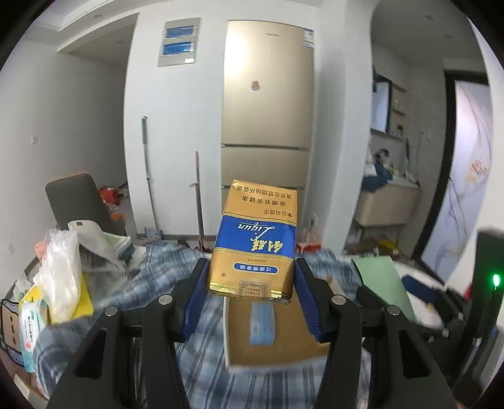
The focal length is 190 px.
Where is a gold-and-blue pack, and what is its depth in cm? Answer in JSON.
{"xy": [252, 257], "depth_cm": 11.0}
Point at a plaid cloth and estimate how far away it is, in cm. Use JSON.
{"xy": [209, 364], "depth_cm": 23.5}
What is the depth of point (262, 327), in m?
0.29
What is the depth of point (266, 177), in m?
1.13
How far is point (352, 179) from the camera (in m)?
1.26
